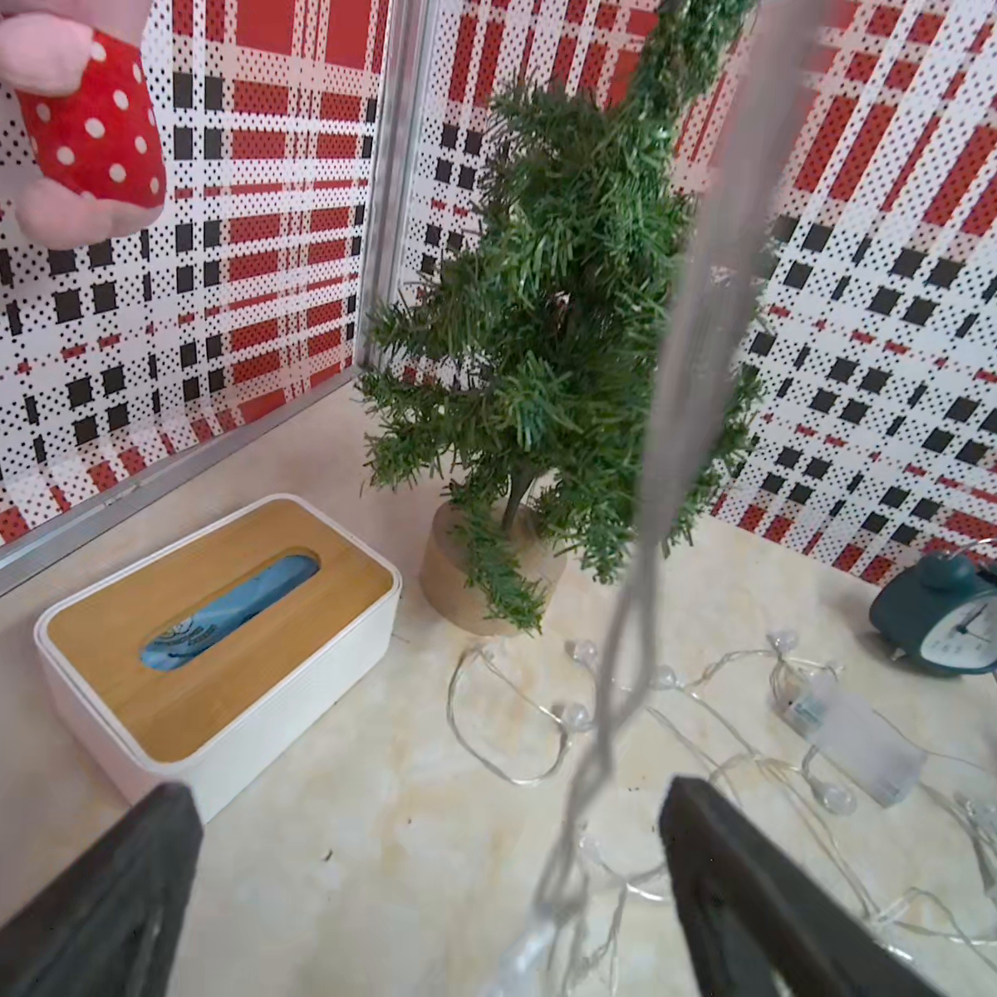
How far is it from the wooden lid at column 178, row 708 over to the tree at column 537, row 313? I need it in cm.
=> 27.6 cm.
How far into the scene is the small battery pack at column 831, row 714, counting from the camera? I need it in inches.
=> 16.0 in.
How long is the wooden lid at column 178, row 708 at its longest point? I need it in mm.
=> 165 mm.
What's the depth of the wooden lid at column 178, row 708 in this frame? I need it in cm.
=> 27.2 cm.
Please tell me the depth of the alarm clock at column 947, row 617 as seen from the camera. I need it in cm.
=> 45.5 cm.
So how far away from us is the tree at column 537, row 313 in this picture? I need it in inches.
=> 12.9 in.
